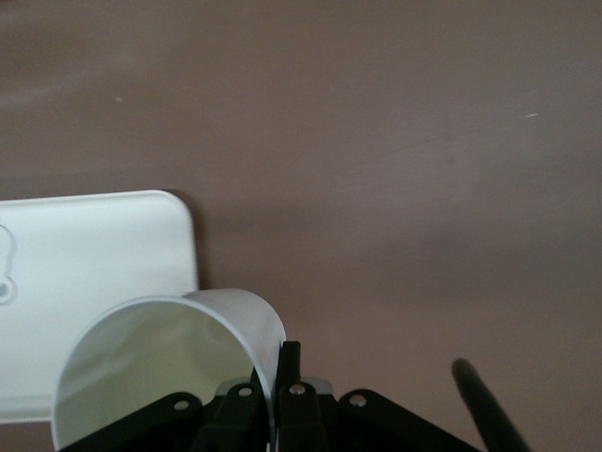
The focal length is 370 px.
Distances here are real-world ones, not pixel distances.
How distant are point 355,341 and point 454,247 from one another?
0.130 m

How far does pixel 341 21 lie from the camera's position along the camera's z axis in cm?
32.8

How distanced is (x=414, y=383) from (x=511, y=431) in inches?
7.62

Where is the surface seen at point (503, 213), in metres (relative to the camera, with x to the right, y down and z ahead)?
(0.185, -0.013, 0.335)

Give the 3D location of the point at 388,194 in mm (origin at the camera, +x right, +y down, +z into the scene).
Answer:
(80, -31, 339)

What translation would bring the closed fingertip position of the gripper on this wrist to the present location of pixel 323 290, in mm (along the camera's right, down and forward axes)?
(30, 0, 185)

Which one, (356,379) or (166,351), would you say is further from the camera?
(356,379)

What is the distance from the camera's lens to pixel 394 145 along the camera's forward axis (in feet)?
1.099

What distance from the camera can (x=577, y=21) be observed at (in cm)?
31.9

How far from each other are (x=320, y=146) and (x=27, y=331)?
1.137 feet

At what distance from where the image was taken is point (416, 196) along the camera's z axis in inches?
13.29

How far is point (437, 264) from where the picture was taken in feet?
1.120

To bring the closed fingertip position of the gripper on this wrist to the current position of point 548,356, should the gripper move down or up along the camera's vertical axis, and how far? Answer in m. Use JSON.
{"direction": "down", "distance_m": 0.063}

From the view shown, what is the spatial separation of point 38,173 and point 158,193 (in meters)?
0.127

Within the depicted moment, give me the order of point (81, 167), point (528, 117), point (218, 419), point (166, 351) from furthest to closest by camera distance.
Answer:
point (81, 167) > point (528, 117) > point (166, 351) > point (218, 419)

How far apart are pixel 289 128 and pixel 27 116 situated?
0.834ft

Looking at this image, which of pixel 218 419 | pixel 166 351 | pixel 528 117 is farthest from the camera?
pixel 528 117

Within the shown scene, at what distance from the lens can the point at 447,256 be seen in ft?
1.117

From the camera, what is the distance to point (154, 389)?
16.7 cm

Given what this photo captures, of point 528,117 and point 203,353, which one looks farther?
point 528,117

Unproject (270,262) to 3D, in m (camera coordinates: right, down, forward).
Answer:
(-0.031, 0.033, 0.349)

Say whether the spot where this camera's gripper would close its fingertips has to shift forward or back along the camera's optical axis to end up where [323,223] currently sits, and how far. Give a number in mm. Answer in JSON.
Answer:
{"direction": "forward", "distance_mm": 180}

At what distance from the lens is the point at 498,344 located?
1.129 feet

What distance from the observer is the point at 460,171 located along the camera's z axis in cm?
33.4

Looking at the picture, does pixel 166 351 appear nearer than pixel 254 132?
Yes

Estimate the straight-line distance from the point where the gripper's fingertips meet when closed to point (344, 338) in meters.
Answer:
0.200

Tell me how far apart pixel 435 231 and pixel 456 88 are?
5.17 inches
